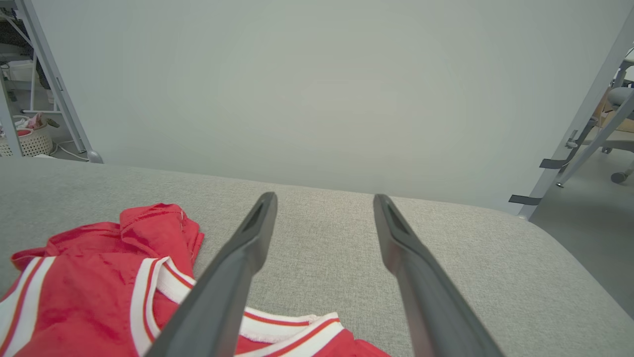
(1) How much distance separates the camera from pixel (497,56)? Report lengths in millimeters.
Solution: 400 millimetres.
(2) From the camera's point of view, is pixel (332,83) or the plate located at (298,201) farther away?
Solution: I can't spot any plate.
